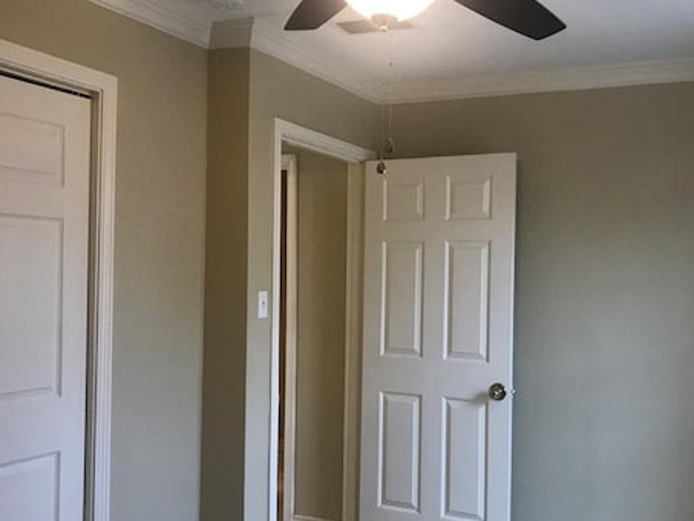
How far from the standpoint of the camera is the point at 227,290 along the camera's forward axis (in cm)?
315

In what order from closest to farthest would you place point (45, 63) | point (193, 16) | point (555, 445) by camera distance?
point (45, 63) < point (193, 16) < point (555, 445)

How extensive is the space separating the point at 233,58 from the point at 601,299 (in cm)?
191

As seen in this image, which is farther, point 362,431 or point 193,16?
point 362,431

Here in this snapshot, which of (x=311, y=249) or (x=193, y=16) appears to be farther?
(x=311, y=249)

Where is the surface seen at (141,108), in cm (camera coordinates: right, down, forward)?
(-74, -55, 292)

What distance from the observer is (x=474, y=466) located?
143 inches

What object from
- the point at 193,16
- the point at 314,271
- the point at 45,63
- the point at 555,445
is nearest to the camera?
the point at 45,63

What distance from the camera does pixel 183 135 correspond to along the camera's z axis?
3109mm

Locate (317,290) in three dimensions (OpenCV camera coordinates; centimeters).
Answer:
(-16, 16, 427)

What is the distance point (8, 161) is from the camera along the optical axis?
2.49 meters

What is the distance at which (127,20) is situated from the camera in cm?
286

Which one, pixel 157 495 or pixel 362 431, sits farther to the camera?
pixel 362 431

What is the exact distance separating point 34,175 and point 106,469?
3.36 feet

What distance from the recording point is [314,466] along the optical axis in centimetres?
426

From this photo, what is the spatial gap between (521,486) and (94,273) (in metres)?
2.21

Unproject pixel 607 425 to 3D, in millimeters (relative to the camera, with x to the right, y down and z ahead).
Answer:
(1193, 755, 3498)

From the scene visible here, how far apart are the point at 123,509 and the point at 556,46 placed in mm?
2479

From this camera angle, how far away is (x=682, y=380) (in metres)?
3.35

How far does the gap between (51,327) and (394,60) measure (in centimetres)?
188

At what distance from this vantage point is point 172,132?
306 cm

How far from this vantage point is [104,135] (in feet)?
9.07

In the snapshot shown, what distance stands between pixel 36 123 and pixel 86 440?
3.49ft
